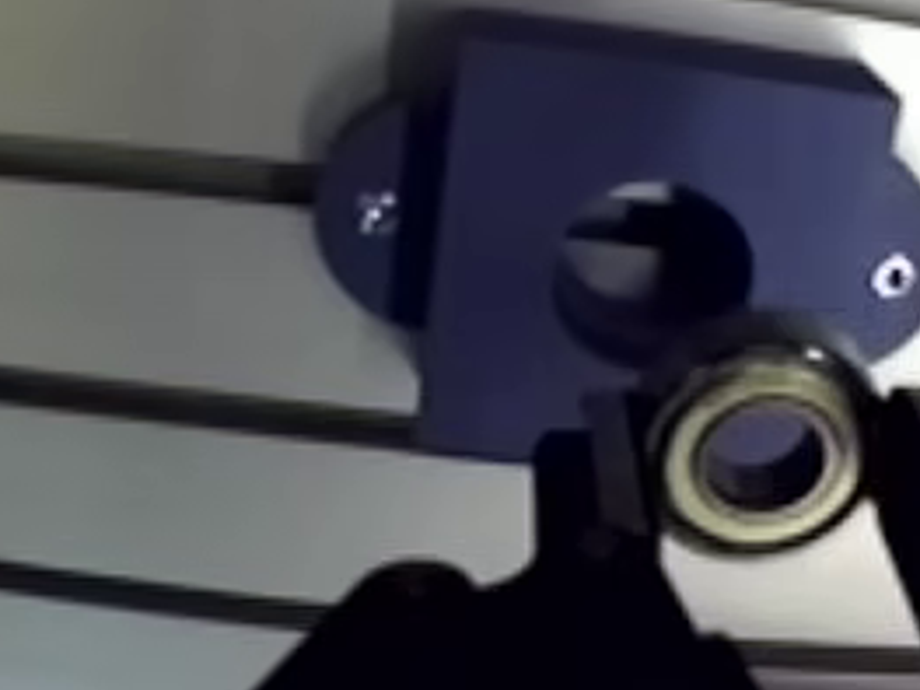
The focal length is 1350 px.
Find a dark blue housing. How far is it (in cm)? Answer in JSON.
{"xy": [526, 166], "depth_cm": 22.1}
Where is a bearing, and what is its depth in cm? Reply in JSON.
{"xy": [760, 446], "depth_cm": 18.2}
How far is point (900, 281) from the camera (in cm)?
24.8
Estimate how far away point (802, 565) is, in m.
0.288
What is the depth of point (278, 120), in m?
0.242
